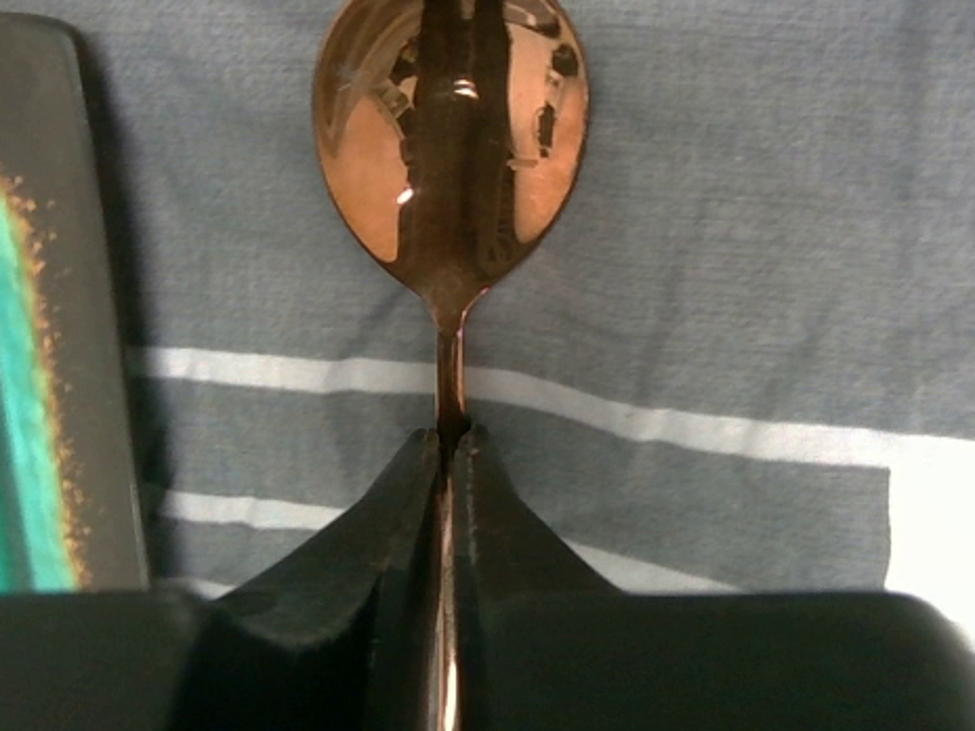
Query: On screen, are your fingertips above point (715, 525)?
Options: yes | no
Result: yes
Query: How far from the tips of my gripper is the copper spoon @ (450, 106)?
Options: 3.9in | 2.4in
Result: 2.4in
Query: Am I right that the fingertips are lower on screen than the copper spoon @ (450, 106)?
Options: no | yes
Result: yes
